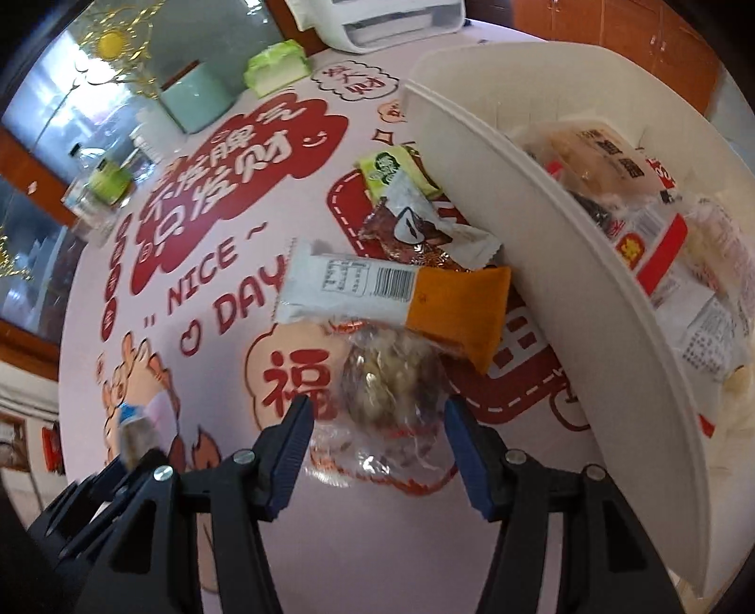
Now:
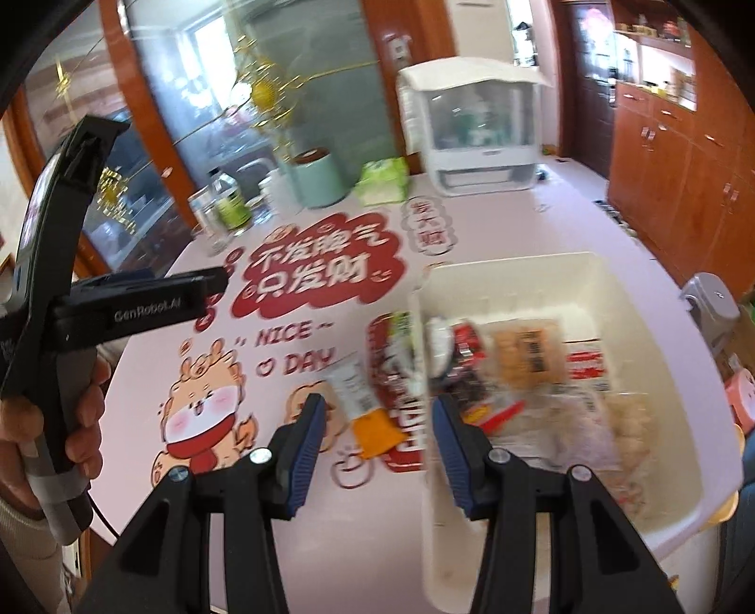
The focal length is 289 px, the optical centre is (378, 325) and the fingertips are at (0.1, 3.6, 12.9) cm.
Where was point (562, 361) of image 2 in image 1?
[646, 164]
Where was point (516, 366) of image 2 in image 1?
[608, 172]
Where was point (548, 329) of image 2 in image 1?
[605, 129]
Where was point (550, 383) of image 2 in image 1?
[654, 193]
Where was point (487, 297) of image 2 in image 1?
[499, 104]
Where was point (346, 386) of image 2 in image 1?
[334, 295]
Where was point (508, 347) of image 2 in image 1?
[581, 150]
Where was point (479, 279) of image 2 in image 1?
[487, 73]
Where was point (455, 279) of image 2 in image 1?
[460, 69]
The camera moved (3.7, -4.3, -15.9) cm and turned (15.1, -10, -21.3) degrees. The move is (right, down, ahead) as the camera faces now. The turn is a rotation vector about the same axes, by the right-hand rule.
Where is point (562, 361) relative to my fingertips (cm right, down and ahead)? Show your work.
In image 1: (646, 164)
Lens distortion: too large to triangulate
Depth ≈ 24.7 cm
Right of the camera ≈ 18.6 cm
Down from the camera ≈ 3.6 cm
Offset = (right, down, depth) - fingertips = (18.6, 3.6, 24.7) - (0.1, 3.6, 12.9) = (18.5, 0.0, 11.8) cm
Between the fingers? no
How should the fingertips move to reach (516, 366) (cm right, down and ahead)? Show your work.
In image 1: (608, 172)
Lens distortion: too large to triangulate
Depth ≈ 25.3 cm
Right of the camera ≈ 13.3 cm
Down from the camera ≈ 3.9 cm
Offset = (right, down, depth) - fingertips = (13.3, 3.9, 25.3) - (0.1, 3.6, 12.9) = (13.2, 0.3, 12.4) cm
Between the fingers? no
